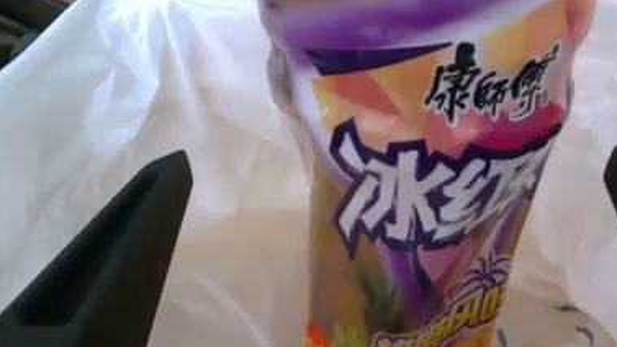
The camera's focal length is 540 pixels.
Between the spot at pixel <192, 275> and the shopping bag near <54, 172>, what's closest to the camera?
The shopping bag near <54, 172>
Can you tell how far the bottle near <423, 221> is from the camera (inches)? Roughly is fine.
4 in
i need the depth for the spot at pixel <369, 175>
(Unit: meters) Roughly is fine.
0.10 m
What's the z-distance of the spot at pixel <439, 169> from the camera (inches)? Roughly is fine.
4 in
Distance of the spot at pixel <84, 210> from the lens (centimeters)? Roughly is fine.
17 cm
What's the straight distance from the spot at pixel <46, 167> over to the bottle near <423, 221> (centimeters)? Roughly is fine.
11 cm
